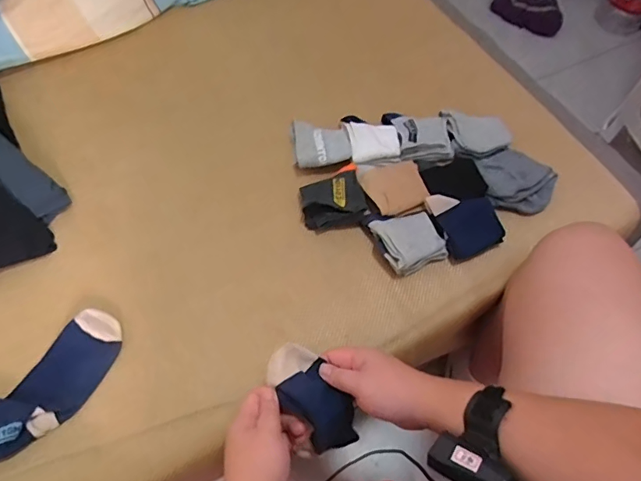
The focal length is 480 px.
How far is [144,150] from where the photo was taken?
30.46 inches

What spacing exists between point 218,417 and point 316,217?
0.295m

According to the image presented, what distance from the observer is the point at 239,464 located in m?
0.459

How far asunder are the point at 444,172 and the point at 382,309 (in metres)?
0.230

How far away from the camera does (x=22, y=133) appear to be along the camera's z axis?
2.506 ft

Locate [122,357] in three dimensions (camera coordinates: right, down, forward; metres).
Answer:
(-0.250, 0.148, 0.605)

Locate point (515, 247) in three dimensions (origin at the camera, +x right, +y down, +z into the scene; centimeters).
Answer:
(28.4, 1.0, 69.5)

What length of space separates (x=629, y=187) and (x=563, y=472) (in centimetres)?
52.9

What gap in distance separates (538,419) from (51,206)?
678 millimetres

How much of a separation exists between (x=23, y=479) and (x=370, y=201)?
54.2 cm

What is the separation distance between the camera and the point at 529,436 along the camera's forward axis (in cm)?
40.9

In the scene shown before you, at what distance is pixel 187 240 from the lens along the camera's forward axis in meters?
0.700

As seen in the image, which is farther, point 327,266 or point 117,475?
point 327,266

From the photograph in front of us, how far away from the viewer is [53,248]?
679 millimetres

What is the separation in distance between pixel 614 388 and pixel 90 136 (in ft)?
2.602

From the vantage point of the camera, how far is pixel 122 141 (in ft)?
2.546

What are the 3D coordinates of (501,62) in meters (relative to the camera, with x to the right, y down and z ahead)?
(0.331, -0.324, 0.872)

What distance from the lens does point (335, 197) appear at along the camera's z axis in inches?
27.20

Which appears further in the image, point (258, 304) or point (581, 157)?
point (581, 157)

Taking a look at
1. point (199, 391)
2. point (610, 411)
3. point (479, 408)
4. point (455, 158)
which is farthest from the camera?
point (455, 158)

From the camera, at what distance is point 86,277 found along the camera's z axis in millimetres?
660

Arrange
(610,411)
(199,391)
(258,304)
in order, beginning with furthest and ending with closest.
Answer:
(258,304), (199,391), (610,411)

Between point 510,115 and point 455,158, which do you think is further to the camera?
point 510,115
